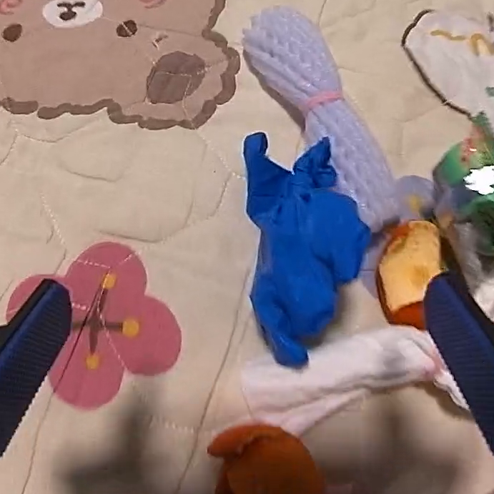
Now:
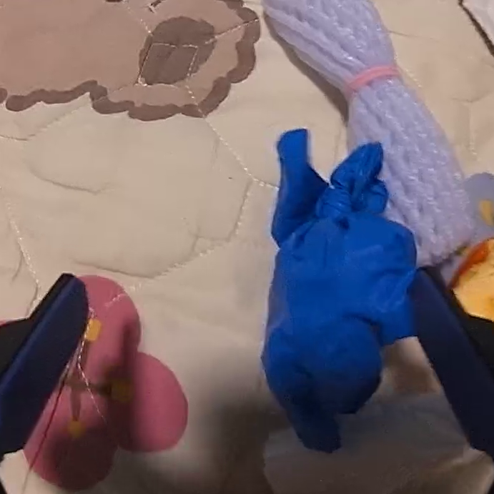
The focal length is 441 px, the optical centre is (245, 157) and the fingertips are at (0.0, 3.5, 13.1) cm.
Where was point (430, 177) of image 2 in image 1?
[364, 169]
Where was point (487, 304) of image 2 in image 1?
[413, 272]
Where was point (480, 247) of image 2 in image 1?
[404, 225]
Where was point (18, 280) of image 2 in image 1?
[50, 246]
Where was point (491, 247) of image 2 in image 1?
[413, 226]
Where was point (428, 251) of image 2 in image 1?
[365, 219]
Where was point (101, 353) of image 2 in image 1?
[115, 299]
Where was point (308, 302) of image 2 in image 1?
[284, 254]
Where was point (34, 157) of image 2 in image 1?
[62, 155]
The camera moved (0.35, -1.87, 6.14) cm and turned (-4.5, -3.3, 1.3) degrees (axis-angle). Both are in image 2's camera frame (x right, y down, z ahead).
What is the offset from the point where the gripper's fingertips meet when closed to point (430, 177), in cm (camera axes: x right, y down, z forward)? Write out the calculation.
Same point in image 1: (364, 169)
Lens distortion: large, but it has little effect on this depth
Corrected for the turn = (364, 169) rotated by (4.5, 3.3, -1.3) degrees = (392, 131)
Shift in y = 131 - 177 = -46 px
Pixels from centre = 131 - 157 = -26 px
Depth = (focal length * move down - pixels from centre * move ahead) / shift = (441 * (-1.87) - (-26) * 6.14) / (-46) = (-824.67 - (-159.64)) / (-46) = -665.03 / (-46) = 14.5 cm
Right of the camera ~ 6.5 cm
Down from the camera ~ 0.7 cm
From the fingertips = (right, down, depth) - fingertips = (6.5, 0.7, 14.5) - (0.0, 3.5, 13.1) = (6.5, -2.8, 1.4) cm
Would the fingertips close on that exact spot? no
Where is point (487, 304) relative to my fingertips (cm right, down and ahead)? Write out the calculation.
Same point in image 1: (413, 272)
Lens distortion: too large to triangulate
Estimated depth ~ 15.1 cm
Right of the camera ~ 9.8 cm
Down from the camera ~ 5.9 cm
From the fingertips = (right, down, depth) - fingertips = (9.8, 5.9, 15.1) - (0.0, 3.5, 13.1) = (9.8, 2.4, 2.0) cm
Would the fingertips close on that exact spot? no
